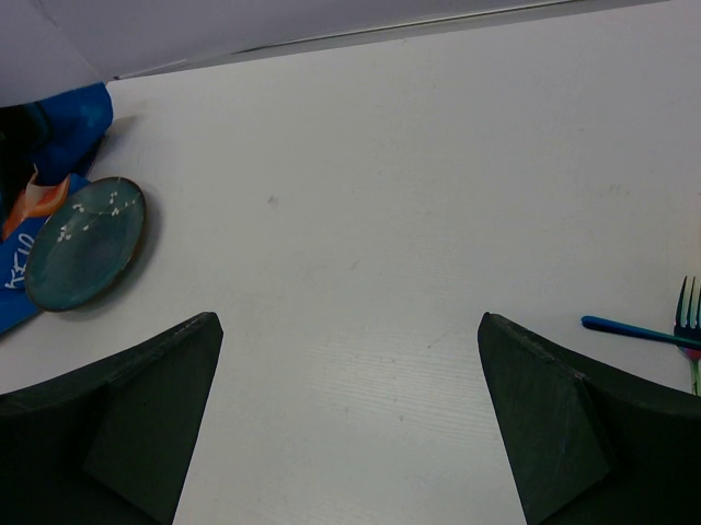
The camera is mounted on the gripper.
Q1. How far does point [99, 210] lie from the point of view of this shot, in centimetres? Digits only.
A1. 65.1

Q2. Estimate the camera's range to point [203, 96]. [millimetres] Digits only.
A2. 696

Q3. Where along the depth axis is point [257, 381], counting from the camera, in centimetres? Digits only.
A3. 44.4

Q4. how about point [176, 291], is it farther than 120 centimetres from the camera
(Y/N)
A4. N

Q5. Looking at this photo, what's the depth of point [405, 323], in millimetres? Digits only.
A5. 412

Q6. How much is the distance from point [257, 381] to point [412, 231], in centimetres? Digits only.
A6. 22.3

